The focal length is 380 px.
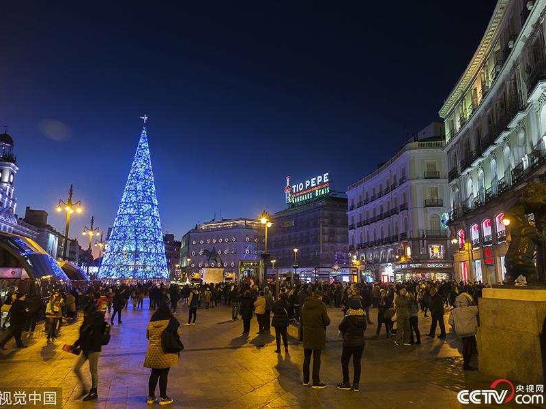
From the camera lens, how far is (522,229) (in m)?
7.03

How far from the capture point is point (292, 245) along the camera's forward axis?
250 feet

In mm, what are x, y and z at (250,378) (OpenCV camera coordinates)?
(-426, 3383, 7446)

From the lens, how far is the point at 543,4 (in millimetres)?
19179

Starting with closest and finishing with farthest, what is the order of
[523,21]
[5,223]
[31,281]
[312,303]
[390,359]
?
[312,303] < [390,359] < [31,281] < [523,21] < [5,223]

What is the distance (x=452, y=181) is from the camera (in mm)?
35766

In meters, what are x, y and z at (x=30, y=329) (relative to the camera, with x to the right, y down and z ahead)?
(-8.82, 4.56, 14.16)

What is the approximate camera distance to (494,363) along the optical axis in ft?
22.8

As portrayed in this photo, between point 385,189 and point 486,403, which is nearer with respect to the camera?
point 486,403

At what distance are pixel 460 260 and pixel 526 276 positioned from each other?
98.3 feet

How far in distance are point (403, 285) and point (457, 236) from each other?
1009cm

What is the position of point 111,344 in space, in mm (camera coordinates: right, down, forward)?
(-4775, 4154, 11468)

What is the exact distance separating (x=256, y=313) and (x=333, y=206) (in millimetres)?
57391

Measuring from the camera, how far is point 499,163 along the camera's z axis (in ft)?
86.4

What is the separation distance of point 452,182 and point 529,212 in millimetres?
31222

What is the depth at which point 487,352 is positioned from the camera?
7083 mm

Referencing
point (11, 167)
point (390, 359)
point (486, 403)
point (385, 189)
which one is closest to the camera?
point (486, 403)

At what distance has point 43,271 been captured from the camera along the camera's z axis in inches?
815

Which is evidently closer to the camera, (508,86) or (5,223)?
(508,86)

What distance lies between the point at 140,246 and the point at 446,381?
33.6 m

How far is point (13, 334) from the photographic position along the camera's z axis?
10.9 meters

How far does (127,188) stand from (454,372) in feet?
112

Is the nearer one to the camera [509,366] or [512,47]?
[509,366]
